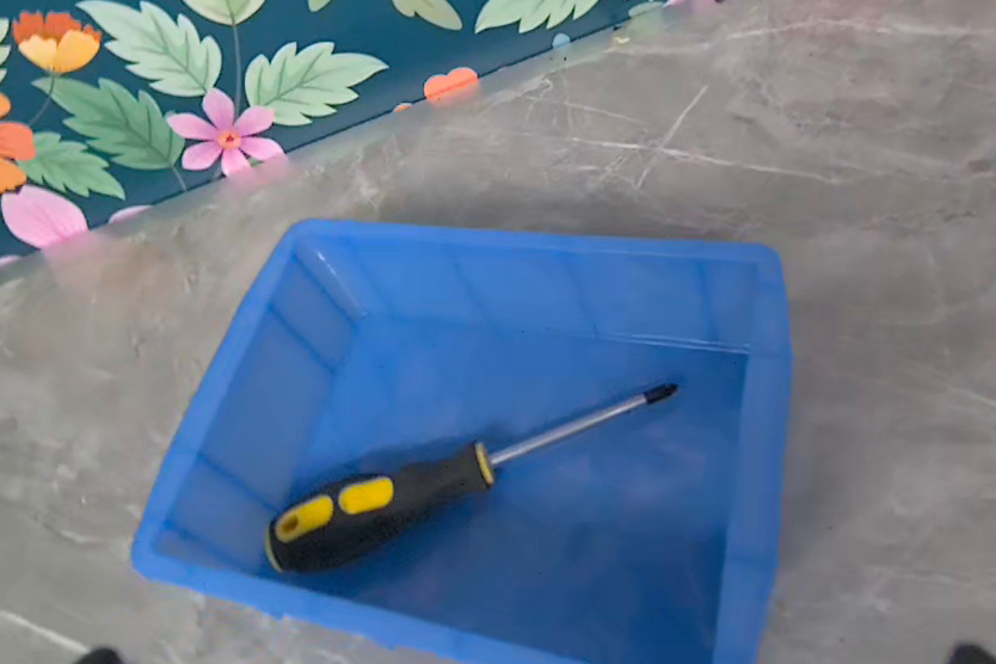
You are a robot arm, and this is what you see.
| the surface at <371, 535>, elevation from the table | 0.9 inches |
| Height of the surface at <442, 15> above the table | 1.4 inches |
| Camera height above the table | 10.9 inches |
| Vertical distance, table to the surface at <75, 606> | 0.0 inches |
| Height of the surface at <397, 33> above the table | 1.4 inches |
